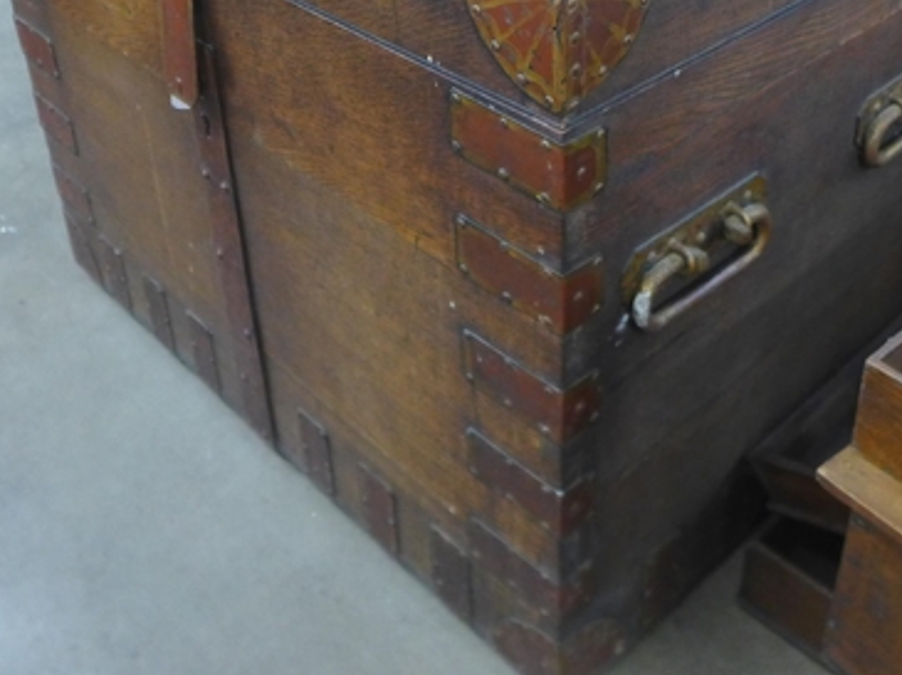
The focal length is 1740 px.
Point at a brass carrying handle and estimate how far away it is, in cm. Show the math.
Location: (698, 263)
Opposite edges: (633, 320), (767, 213)
Size in the image = sqrt((767 - 633)^2 + (320 - 213)^2) = 171 px
Physical size ≈ 13.3 cm
Distance from the camera = focal length * physical size / size in the image = 1740 * 13.3 / 171 = 135.3 cm
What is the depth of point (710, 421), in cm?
149.3
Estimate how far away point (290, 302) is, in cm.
155.8
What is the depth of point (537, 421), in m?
1.321
